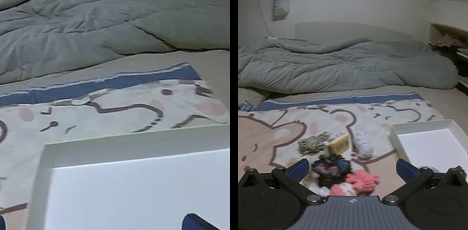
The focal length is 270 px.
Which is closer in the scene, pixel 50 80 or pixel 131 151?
pixel 131 151

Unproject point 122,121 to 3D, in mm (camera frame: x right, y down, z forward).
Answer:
(13, 13, 512)

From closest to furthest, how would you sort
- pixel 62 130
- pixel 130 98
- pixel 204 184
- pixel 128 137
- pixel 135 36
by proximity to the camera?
pixel 204 184 < pixel 128 137 < pixel 62 130 < pixel 130 98 < pixel 135 36

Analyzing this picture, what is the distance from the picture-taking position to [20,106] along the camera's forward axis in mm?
560

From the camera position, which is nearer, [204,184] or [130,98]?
[204,184]

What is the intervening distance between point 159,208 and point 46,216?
15.4 cm

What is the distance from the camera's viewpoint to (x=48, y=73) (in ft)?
2.40

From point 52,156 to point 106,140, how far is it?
0.09 meters

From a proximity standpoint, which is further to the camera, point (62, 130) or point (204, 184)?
point (62, 130)

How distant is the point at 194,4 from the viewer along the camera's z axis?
2.764ft

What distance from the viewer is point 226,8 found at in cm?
83.3

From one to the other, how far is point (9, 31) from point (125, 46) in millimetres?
359

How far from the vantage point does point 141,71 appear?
0.70m

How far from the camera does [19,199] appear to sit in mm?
376

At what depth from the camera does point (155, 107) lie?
539 millimetres

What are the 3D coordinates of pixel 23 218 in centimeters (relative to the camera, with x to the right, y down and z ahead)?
(-12.7, 14.3, 34.6)

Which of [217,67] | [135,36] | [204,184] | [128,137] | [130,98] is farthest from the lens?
[135,36]

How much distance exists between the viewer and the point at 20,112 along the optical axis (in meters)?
0.55

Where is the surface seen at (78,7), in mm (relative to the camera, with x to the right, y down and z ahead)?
(-112, -349, 832)

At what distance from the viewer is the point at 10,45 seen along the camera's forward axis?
71.9cm

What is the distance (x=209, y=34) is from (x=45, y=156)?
0.63 m

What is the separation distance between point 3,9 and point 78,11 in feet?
1.08

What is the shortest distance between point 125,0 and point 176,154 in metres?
0.57
